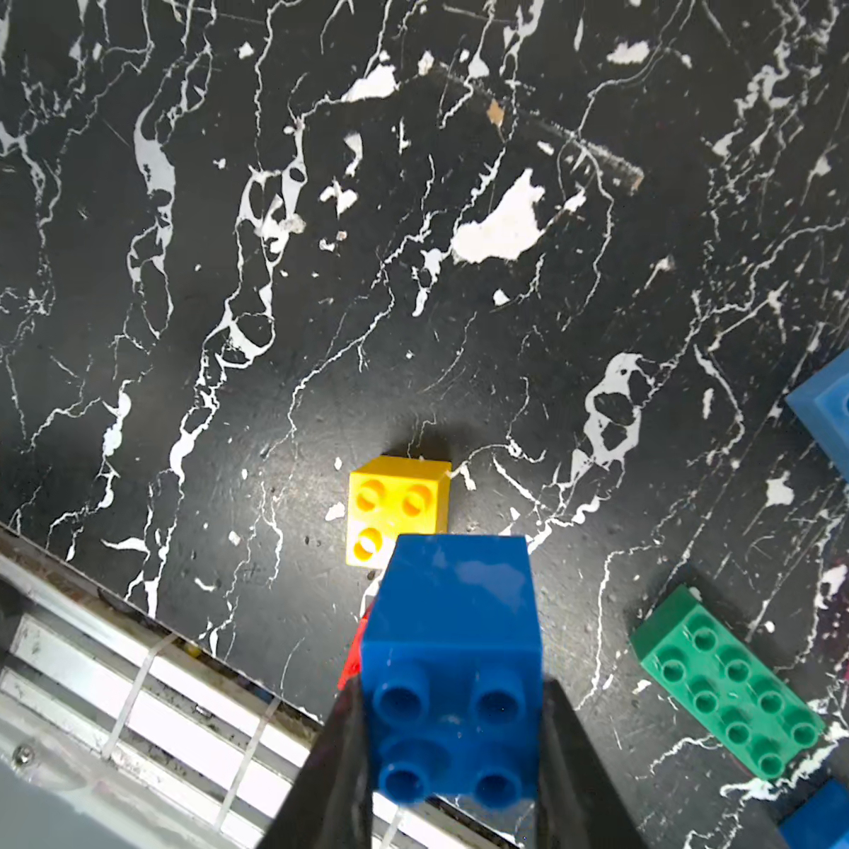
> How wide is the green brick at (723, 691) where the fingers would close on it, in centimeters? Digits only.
3.1
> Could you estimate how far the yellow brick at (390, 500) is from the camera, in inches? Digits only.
6.4
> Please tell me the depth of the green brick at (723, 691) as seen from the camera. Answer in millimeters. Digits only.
178
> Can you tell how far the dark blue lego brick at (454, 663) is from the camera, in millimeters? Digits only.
80
